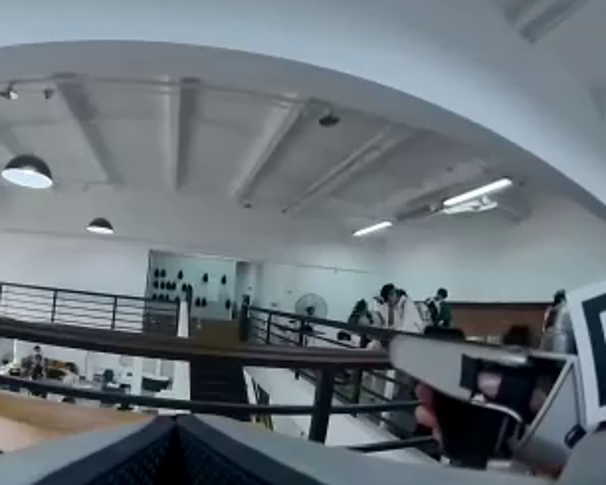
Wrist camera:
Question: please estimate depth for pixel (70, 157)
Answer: 441 centimeters

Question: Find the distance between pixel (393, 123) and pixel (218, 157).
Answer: 311 centimeters

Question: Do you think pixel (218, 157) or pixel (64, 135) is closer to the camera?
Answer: Pixel (64, 135)

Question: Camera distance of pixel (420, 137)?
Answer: 455 centimeters

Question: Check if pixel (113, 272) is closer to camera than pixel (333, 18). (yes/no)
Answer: No

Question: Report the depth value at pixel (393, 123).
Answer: 420 centimeters

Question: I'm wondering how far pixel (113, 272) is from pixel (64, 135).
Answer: 354 centimeters

